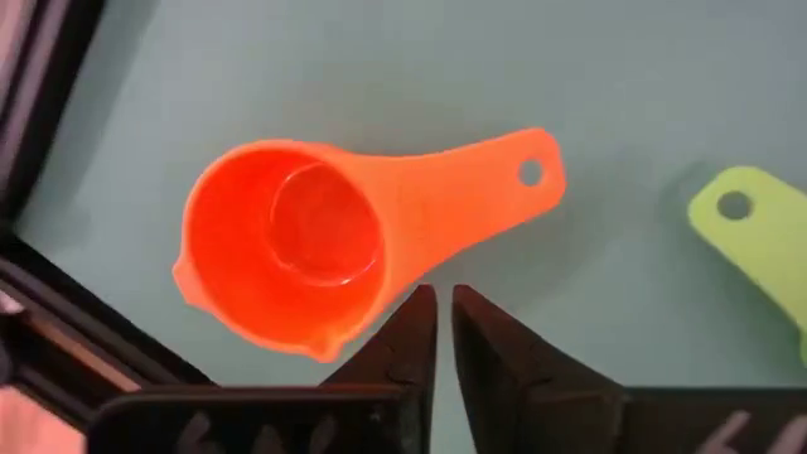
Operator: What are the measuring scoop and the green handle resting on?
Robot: They are resting on a flat grey-green surface.
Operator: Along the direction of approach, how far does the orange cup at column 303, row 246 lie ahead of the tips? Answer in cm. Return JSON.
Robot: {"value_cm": 7.2}
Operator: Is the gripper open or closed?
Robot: The gripper looks nearly closed, with only a narrow gap between its fingertips.
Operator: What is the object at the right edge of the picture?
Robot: It is a light green handle with a round hole near its end, only partly in view.
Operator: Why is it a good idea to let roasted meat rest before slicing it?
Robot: Resting helps the meat keep its juices, so less runs out when it is cut.
